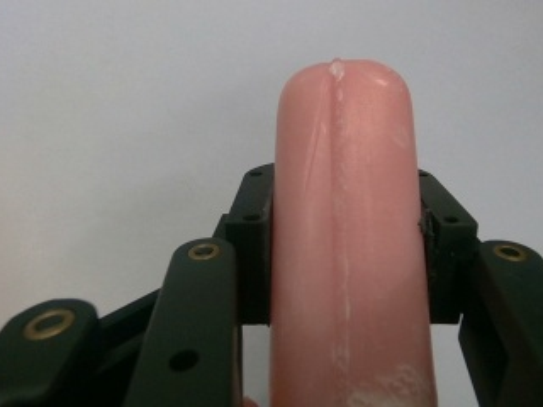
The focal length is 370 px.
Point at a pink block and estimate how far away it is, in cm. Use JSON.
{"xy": [350, 317], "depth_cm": 7.0}
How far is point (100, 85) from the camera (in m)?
0.20
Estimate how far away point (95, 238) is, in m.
0.17
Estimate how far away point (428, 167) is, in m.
0.21
